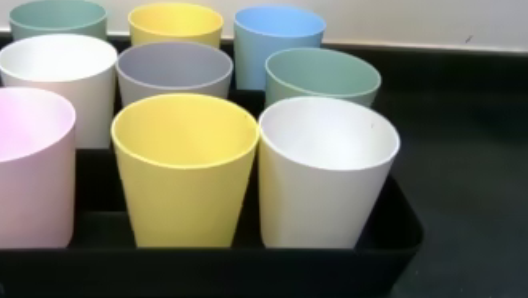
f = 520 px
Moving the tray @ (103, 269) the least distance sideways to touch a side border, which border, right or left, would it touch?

left

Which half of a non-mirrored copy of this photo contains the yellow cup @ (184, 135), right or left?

left

